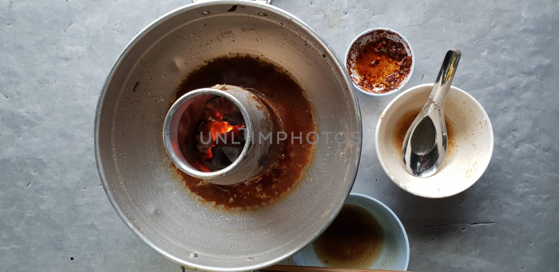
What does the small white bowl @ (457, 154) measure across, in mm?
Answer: 116
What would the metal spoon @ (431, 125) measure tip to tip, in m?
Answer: 0.135
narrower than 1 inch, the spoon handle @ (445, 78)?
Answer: yes
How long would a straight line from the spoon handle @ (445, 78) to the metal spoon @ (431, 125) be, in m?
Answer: 0.050
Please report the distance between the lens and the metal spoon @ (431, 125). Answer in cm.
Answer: 39.9
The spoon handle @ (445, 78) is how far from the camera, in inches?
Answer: 14.8
